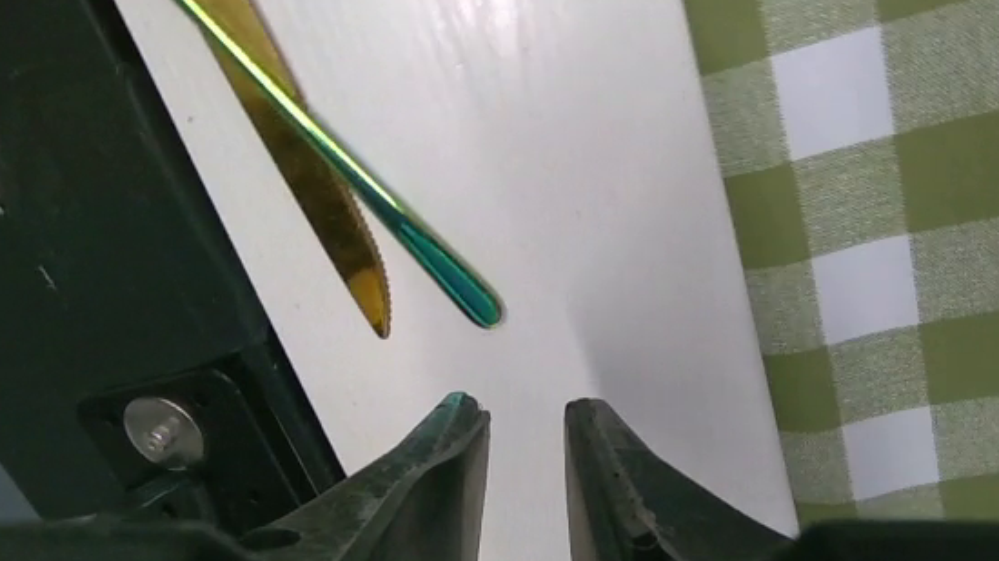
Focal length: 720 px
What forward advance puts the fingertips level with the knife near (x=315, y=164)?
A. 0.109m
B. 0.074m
B. 0.074m
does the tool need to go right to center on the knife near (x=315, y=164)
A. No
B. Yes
A. No
